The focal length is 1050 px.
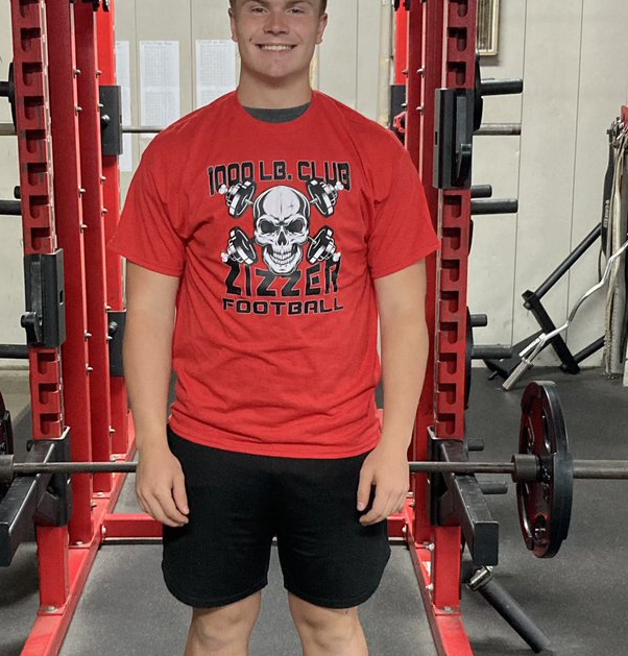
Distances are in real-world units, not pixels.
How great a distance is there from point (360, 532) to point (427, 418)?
2.89 feet

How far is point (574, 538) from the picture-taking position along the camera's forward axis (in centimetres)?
272

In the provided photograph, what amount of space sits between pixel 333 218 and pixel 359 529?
1.33 ft

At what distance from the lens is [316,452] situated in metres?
1.31

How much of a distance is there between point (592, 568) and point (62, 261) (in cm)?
145

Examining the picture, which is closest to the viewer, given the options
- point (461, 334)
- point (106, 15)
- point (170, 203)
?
point (170, 203)

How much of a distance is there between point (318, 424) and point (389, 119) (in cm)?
194

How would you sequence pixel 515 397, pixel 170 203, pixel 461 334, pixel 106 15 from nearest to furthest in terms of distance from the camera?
pixel 170 203 → pixel 461 334 → pixel 106 15 → pixel 515 397

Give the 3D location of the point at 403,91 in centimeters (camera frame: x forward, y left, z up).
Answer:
(282, -24, 63)

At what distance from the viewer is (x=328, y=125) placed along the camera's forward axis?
1.31 metres

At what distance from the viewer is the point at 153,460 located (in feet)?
4.31

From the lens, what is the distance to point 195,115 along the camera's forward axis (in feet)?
4.35

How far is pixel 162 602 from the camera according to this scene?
2.32m

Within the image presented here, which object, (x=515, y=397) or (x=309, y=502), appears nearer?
(x=309, y=502)

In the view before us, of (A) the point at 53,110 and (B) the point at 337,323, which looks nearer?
(B) the point at 337,323

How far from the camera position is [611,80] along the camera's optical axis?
166 inches

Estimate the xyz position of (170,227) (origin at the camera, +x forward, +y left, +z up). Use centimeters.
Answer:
(130, 18, 12)

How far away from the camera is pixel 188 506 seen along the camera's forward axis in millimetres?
1346

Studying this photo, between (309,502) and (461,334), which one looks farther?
(461,334)

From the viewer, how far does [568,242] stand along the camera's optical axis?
436 cm

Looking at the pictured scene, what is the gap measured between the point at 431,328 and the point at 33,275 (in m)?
0.77

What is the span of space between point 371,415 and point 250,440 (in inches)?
6.6

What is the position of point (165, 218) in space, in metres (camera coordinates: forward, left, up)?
(1.29, 0.18, 0.14)
